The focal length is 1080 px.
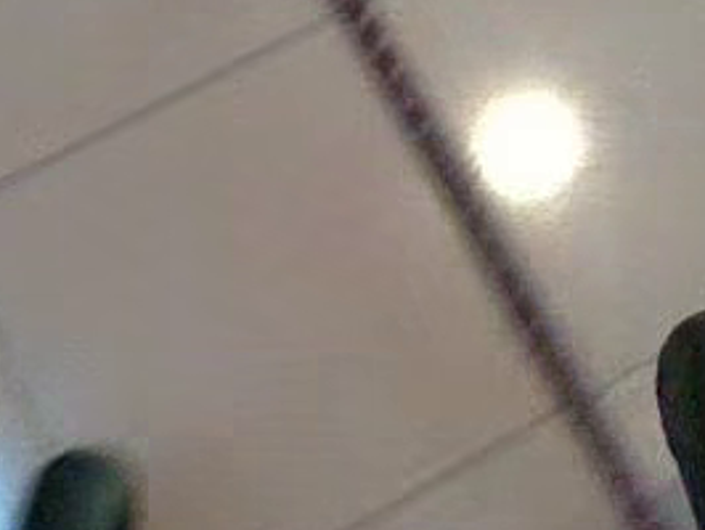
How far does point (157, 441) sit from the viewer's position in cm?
65.1

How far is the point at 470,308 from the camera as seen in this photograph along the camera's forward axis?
2.235 feet

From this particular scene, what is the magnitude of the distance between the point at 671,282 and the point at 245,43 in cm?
30.7

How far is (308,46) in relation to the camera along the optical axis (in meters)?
0.690

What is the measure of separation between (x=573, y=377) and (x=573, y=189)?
0.118 meters

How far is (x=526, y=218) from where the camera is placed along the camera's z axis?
2.250ft

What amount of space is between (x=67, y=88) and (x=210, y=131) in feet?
0.307

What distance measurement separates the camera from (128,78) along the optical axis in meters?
0.670

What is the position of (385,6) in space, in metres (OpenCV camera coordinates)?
(0.019, -0.164, 0.693)

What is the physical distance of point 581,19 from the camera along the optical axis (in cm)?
71.6

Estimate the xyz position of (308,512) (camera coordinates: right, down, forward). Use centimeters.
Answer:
(-2.7, 15.1, 65.2)

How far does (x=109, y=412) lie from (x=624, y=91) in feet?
1.261

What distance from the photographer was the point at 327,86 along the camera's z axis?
69.0 centimetres

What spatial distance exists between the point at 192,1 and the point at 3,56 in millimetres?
124

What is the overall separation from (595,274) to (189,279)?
0.826ft

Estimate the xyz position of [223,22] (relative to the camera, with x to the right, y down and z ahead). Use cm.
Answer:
(-8.3, -15.5, 68.6)

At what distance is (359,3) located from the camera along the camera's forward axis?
68.8 cm

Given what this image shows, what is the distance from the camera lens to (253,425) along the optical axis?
0.660m
